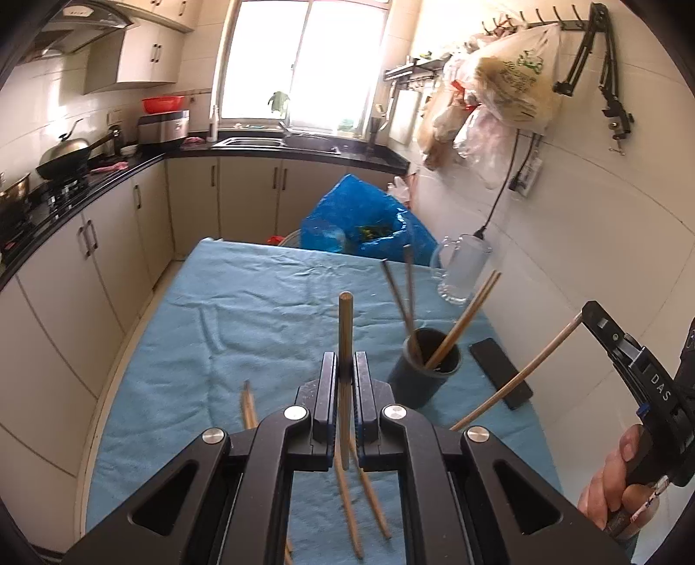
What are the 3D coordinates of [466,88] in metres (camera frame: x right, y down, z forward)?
(0.328, -0.545, 0.511)

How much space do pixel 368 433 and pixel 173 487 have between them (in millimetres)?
59

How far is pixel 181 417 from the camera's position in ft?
0.894

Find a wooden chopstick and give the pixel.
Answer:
[345, 322]

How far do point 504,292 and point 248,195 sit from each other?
1.380 m

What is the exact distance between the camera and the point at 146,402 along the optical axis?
0.878ft

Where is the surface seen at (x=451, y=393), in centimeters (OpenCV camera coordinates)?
(17.9, 17.1, 39.8)

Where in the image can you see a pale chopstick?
(518, 377)

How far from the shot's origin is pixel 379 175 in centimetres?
143.0

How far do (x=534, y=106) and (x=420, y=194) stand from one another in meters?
0.857

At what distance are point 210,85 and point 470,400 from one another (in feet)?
7.358

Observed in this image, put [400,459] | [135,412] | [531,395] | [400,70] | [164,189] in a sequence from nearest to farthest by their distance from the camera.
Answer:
1. [400,459]
2. [135,412]
3. [531,395]
4. [400,70]
5. [164,189]

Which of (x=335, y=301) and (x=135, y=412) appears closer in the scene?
(x=135, y=412)

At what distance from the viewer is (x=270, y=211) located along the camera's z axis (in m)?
1.491

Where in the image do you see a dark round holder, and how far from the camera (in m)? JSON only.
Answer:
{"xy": [424, 378], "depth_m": 0.314}

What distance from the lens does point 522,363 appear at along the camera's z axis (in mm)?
557

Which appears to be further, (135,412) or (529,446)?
(529,446)

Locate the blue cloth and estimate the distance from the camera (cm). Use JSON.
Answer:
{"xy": [243, 313], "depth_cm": 44.6}

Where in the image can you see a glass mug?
(463, 270)

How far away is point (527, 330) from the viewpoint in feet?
1.828

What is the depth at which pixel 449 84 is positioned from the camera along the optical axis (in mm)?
674

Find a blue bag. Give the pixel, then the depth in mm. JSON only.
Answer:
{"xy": [365, 222], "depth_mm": 911}

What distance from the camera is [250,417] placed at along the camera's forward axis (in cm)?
30.4
